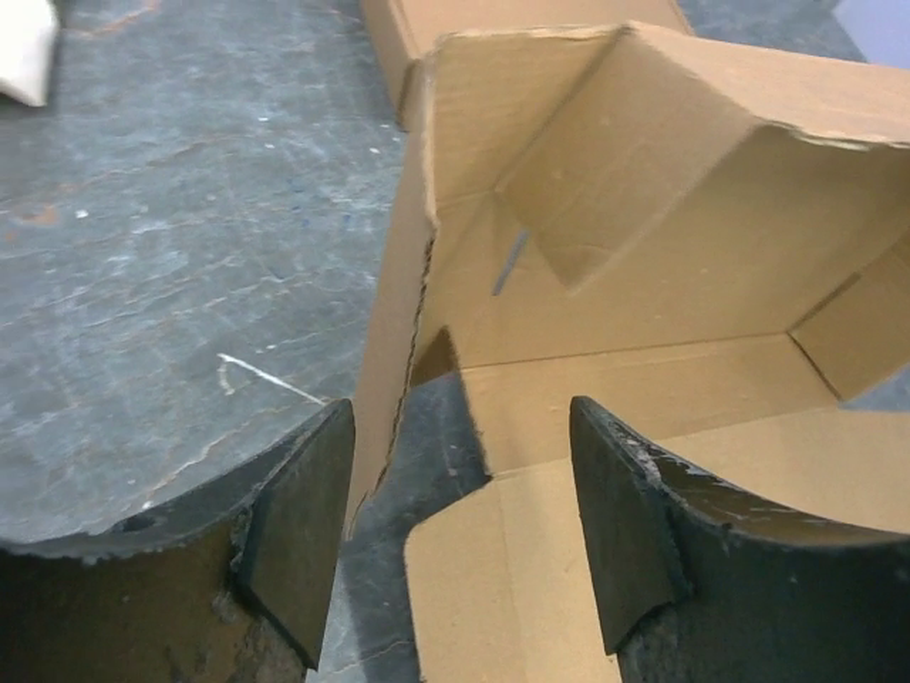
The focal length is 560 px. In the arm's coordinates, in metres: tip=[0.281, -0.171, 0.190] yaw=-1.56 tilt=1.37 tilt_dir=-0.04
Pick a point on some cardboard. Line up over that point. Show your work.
Cardboard: at (664, 269)
Where the gripper would land: (372, 522)
Gap right in the image ≈ 0.118 m
Gap up in the image ≈ 0.103 m
Image right, in the arm's axes = (cos(yaw), sin(yaw)) = (cos(-1.56), sin(-1.56)) = (0.011, -1.000)
Image up, in the arm's axes = (-sin(yaw), cos(yaw)) = (1.000, 0.011)
Move = gap right × image right + gap up × image up = 0.118 × (0.011, -1.000) + 0.103 × (1.000, 0.011) = (0.104, -0.117) m
Target = tip + move = (0.281, -0.171) + (0.104, -0.117) = (0.385, -0.288) m
Distance to move = √(0.104² + (-0.117)²) = 0.157 m
Lined up already (within 0.02 m)? 0.157 ≥ 0.02, so no
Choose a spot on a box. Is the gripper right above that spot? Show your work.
Box: at (405, 29)
Where the gripper would land: (372, 522)
Gap right in the image ≈ -0.010 m, after correcting for the viewing angle (in raw pixels, the point is right of the landing spot)
Gap up in the image ≈ 0.311 m
Image right, in the arm's axes = (cos(yaw), sin(yaw)) = (cos(-1.56), sin(-1.56)) = (0.011, -1.000)
Image up, in the arm's axes = (-sin(yaw), cos(yaw)) = (1.000, 0.011)
Move = gap right × image right + gap up × image up = -0.010 × (0.011, -1.000) + 0.311 × (1.000, 0.011) = (0.311, 0.013) m
Target = tip + move = (0.281, -0.171) + (0.311, 0.013) = (0.592, -0.158) m
Distance to move = √(0.311² + 0.013²) = 0.311 m
Lined up (within 0.02 m)? 0.311 ≥ 0.02, so no
